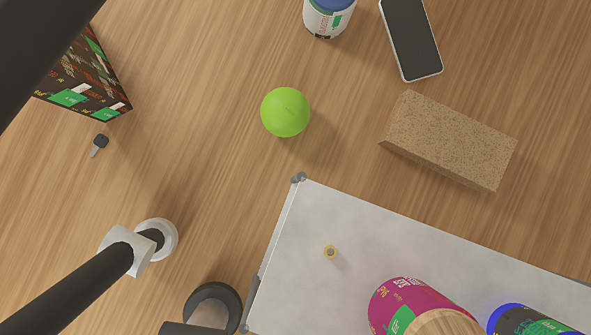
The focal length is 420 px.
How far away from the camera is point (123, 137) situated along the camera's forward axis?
0.718 metres

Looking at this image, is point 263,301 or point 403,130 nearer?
point 263,301

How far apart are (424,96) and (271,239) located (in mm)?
339

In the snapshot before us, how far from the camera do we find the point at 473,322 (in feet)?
1.101

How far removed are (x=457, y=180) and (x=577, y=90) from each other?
10.83 inches

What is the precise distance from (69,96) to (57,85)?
1.80 inches

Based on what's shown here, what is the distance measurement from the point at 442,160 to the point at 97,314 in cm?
61.9

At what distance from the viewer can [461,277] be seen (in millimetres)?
464

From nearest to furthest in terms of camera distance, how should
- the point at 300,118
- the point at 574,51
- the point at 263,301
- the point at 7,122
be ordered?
the point at 7,122
the point at 263,301
the point at 300,118
the point at 574,51

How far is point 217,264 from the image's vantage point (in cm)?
71.5

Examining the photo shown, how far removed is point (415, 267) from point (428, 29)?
45.6 centimetres

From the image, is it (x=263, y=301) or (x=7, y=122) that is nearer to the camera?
(x=7, y=122)

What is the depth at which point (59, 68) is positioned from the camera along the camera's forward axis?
48.0cm

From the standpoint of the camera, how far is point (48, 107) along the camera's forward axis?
0.715 metres

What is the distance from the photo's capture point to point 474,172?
680 mm

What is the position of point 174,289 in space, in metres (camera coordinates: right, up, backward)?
(-0.202, -0.204, -0.710)

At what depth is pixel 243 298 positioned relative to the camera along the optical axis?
0.714 metres

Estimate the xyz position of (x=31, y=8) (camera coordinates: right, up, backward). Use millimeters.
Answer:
(-117, 71, -189)

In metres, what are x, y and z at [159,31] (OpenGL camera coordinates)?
(-0.234, 0.234, -0.728)

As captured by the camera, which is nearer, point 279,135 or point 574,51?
point 279,135

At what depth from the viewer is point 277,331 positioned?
45.3 cm

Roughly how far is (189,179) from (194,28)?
10.24 inches

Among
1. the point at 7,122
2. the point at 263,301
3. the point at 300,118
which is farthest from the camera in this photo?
the point at 300,118
